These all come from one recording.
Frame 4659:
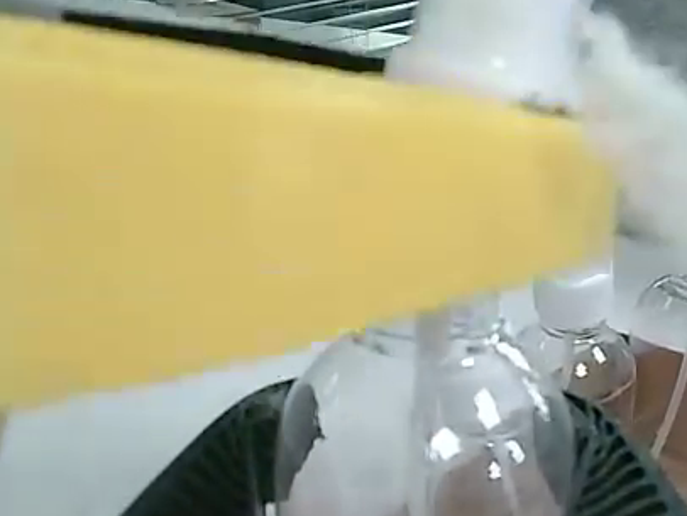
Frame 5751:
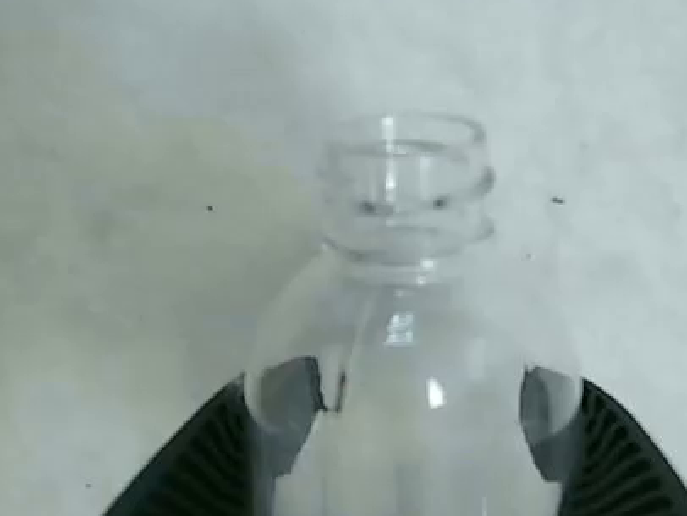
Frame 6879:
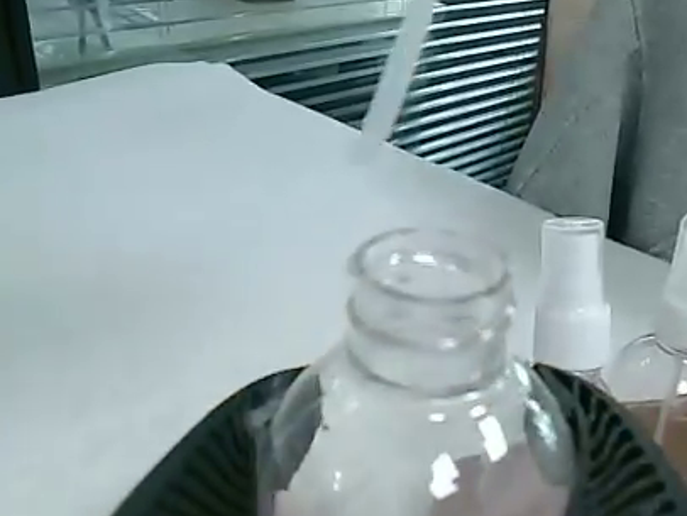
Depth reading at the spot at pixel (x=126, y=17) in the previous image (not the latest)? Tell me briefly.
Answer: Somewhere near 134 millimeters.
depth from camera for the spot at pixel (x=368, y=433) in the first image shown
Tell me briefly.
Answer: Somewhere near 103 millimeters.
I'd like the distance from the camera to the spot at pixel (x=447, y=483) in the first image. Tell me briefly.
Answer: Looks like 101 millimeters.
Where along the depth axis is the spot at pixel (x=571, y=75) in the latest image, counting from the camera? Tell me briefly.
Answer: 548 millimeters.
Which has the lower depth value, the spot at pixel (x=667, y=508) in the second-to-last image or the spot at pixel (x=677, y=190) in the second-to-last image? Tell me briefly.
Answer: The spot at pixel (x=667, y=508) in the second-to-last image, I think.
